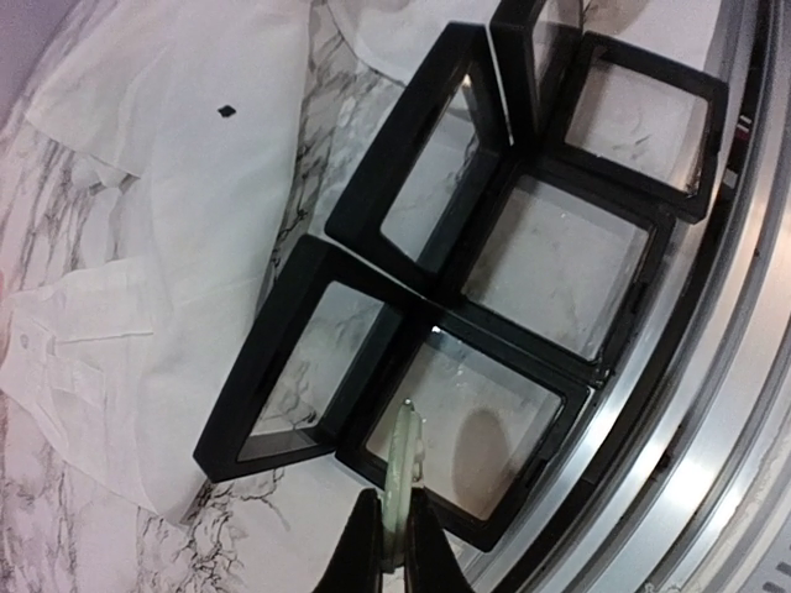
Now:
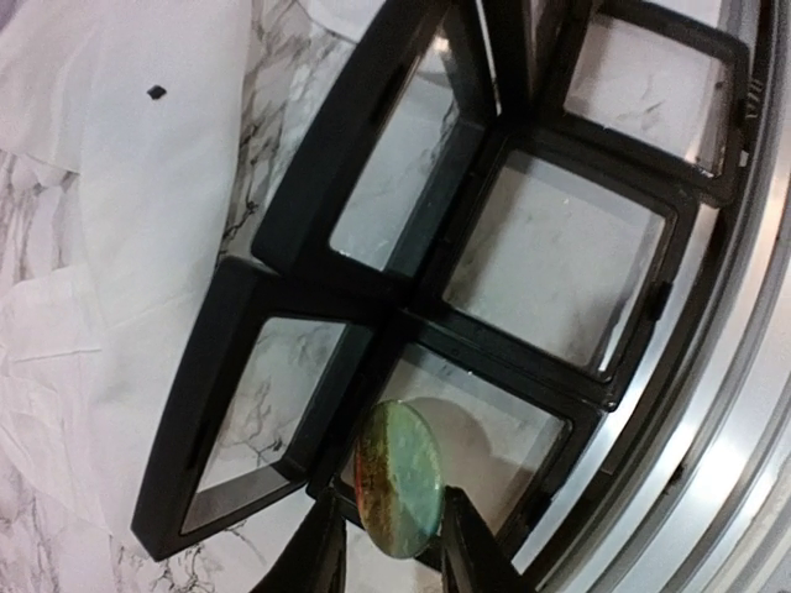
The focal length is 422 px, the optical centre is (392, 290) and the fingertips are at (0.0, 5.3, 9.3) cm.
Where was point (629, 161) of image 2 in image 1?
[618, 184]
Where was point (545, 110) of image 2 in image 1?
[549, 142]
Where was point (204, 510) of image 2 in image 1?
[255, 448]
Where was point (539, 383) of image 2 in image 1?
[539, 363]
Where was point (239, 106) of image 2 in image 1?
[297, 128]
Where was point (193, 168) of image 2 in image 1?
[257, 176]
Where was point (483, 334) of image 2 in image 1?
[493, 321]
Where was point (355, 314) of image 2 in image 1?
[391, 297]
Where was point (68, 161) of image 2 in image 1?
[131, 165]
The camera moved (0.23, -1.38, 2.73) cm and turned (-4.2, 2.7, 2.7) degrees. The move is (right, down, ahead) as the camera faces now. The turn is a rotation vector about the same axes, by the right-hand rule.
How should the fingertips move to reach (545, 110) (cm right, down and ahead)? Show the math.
Same point in image 1: (549, 142)
Lens distortion: significant, but it mostly cancels in the depth
Corrected for the turn = (549, 142) rotated by (4.2, -2.7, -2.7) degrees = (523, 102)
Parallax in x = 523 - 545 = -22 px
Pixels from centre = 523 - 392 = 131 px
Depth = (focal length * move right - pixels from centre * move ahead) / parallax = (422 * 0.23 - 131 * 2.73) / (-22) = (97.06 - 357.63) / (-22) = -260.57 / (-22) = 11.8 cm
Right of the camera ≈ 4.9 cm
Down from the camera ≈ -5.7 cm
From the fingertips = (right, down, depth) - fingertips = (4.9, -5.7, 11.8) - (0.0, 5.3, 9.3) = (4.9, -11.0, 2.5) cm
Between the fingers? no
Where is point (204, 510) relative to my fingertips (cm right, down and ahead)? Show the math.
Same point in image 1: (255, 448)
Lens distortion: too large to triangulate
Depth by eye ≈ 8.5 cm
Right of the camera ≈ -4.5 cm
Down from the camera ≈ 5.3 cm
From the fingertips = (right, down, depth) - fingertips = (-4.5, 5.3, 8.5) - (0.0, 5.3, 9.3) = (-4.5, 0.0, -0.8) cm
Between the fingers? maybe
